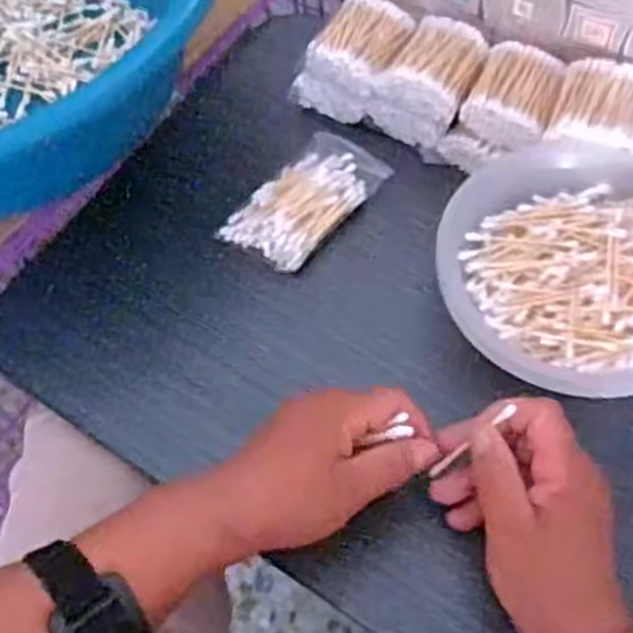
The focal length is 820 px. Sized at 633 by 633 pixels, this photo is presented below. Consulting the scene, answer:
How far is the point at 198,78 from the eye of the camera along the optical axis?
665 mm

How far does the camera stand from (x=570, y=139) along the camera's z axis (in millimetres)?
532

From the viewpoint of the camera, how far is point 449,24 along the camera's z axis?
0.583m

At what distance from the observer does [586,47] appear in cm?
56.8

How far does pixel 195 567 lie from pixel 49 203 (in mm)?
314

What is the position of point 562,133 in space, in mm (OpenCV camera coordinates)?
(163, -121, 533)

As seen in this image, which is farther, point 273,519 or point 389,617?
point 389,617

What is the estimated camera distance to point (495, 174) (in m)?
0.536

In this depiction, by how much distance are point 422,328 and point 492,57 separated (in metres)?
0.204

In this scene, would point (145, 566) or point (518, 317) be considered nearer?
point (145, 566)

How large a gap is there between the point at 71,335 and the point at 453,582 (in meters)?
0.304

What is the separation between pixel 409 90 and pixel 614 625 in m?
0.357

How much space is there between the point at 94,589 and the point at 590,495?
0.244m

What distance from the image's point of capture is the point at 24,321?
0.582m

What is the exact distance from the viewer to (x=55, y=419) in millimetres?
569

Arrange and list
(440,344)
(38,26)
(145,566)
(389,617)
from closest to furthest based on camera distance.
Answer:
(145,566)
(389,617)
(440,344)
(38,26)

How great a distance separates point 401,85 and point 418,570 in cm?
32.1

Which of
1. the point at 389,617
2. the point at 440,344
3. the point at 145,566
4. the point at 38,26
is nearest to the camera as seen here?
the point at 145,566

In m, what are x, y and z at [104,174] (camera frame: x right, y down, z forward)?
(-0.163, -0.110, 0.622)

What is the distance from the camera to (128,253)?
0.606m

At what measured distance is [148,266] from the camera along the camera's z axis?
603 millimetres

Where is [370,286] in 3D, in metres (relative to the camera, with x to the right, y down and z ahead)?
(0.038, -0.022, 0.585)
